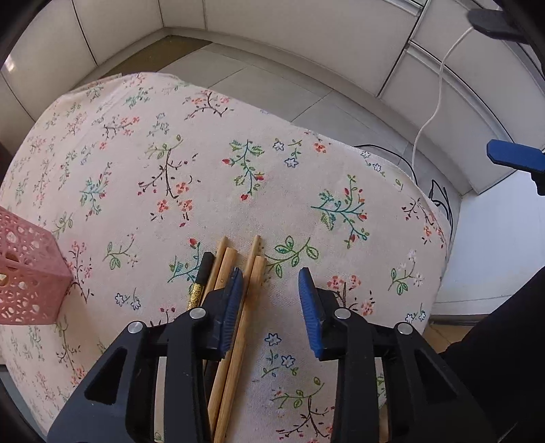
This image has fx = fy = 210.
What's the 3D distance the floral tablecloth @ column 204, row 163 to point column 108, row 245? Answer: 10.3 cm
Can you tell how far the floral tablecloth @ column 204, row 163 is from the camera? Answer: 15.4 cm
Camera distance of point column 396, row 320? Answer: 12.6 cm
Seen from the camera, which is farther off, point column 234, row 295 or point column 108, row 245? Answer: Point column 108, row 245
